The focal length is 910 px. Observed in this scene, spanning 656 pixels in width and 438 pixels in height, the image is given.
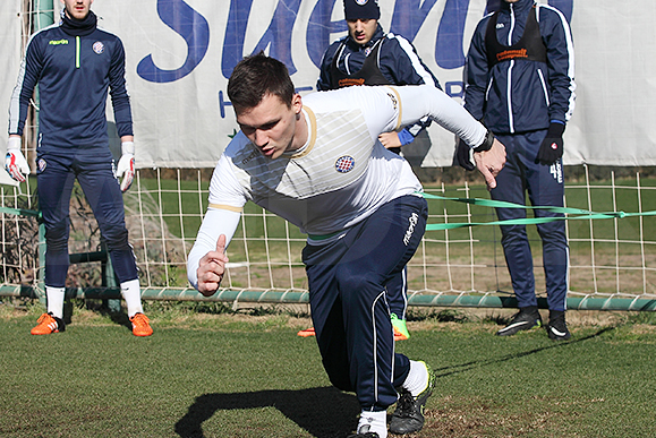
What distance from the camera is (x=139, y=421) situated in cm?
420

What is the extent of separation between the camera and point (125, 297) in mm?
6746

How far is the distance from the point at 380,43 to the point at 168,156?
218cm

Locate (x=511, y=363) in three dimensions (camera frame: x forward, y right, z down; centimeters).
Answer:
(541, 107, 85)

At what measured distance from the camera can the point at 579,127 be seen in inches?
256

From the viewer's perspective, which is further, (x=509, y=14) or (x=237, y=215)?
(x=509, y=14)

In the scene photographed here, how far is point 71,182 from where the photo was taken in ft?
22.2

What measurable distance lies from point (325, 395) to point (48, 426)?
54.9 inches

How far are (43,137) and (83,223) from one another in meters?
2.54

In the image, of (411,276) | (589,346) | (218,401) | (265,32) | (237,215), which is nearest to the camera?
(237,215)

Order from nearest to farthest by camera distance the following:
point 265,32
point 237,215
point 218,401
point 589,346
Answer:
point 237,215 < point 218,401 < point 589,346 < point 265,32

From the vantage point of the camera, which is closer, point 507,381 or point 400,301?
point 507,381

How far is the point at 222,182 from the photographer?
3.43 metres

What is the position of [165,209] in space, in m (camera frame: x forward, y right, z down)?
(9.01, -1.61, -0.09)

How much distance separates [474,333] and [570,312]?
37.8 inches

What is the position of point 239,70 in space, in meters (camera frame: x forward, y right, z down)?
(3.28, -0.32, -0.54)

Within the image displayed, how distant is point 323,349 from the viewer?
382cm

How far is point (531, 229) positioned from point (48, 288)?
8.98 metres

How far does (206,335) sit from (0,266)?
8.98ft

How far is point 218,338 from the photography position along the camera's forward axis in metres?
6.40

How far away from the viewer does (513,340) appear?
20.2ft

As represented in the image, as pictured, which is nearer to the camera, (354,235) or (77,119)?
(354,235)

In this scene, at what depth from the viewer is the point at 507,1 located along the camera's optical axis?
243 inches
